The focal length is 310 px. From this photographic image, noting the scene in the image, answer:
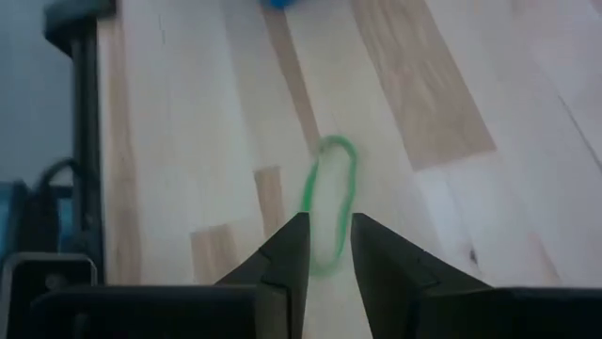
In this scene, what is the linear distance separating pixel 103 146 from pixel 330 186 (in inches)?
6.02

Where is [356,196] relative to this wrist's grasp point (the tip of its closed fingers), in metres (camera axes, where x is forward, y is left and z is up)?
(0.059, -0.019, 0.005)

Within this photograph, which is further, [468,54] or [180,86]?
[180,86]

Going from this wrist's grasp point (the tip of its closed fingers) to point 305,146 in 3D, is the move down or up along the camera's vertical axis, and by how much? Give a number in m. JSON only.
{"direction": "up", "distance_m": 0.033}

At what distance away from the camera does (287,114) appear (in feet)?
0.619

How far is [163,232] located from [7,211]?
0.072 m

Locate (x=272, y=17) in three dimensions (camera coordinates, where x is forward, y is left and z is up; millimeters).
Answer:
(212, 20, 107)

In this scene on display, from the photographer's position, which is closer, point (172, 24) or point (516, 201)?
point (516, 201)

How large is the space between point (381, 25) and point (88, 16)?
219mm

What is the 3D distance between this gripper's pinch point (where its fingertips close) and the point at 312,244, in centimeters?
5.9

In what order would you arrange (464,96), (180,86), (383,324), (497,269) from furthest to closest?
(180,86) > (464,96) > (497,269) > (383,324)

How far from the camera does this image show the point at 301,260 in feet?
0.242

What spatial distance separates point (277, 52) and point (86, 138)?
0.466ft

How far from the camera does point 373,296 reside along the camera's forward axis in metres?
0.083

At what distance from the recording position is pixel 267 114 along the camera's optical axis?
0.626ft

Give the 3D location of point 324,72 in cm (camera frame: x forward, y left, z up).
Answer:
(19.4, -1.4, 6.2)

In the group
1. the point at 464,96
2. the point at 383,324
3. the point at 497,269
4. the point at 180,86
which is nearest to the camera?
the point at 383,324

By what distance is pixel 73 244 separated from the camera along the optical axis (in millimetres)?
180

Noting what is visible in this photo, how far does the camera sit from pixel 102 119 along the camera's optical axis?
8.20 inches

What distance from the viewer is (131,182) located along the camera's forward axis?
0.191 metres

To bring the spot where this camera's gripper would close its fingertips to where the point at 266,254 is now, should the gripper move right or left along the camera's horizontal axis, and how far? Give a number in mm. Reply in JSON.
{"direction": "left", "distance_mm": 19}

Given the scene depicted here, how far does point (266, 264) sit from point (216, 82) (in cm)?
16.5

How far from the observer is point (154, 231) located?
0.587 feet

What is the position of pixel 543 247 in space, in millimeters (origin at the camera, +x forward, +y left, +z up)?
(148, -118, -37)

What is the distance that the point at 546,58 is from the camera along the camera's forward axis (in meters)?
0.176

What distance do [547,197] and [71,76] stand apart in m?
0.315
